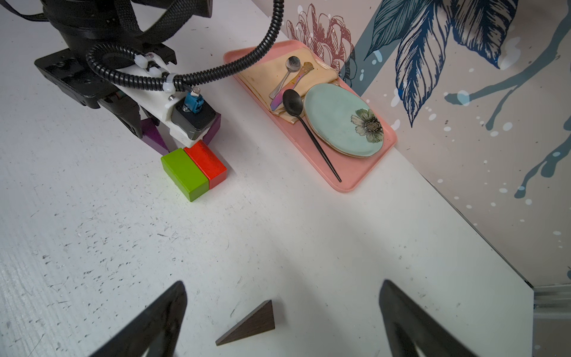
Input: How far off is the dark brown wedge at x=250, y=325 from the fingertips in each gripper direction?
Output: left: 36 millimetres; down: 134 millimetres; forward: 59 millimetres
